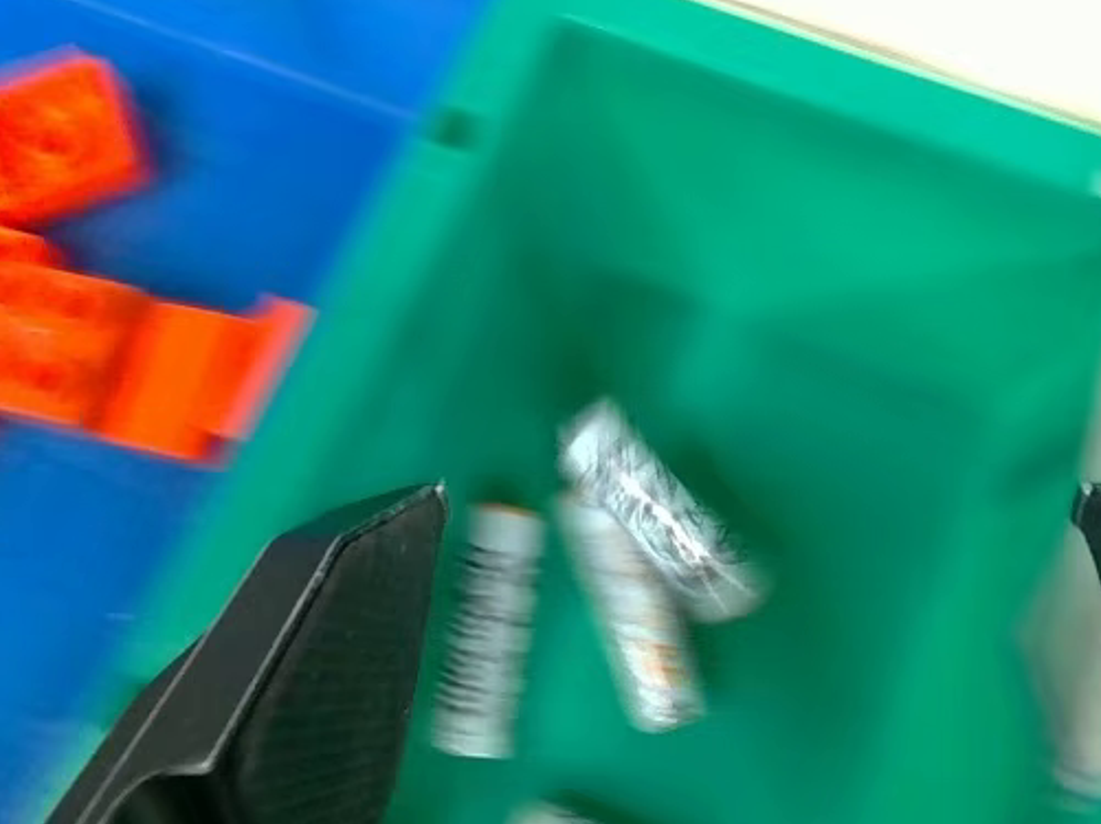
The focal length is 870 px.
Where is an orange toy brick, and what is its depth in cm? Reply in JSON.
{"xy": [53, 135], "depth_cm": 19.3}
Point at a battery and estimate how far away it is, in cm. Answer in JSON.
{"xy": [482, 677], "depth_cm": 16.0}
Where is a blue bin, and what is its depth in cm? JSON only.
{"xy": [242, 47], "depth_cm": 20.1}
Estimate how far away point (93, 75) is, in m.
0.196
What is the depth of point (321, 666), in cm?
6.6
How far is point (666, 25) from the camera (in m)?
0.126
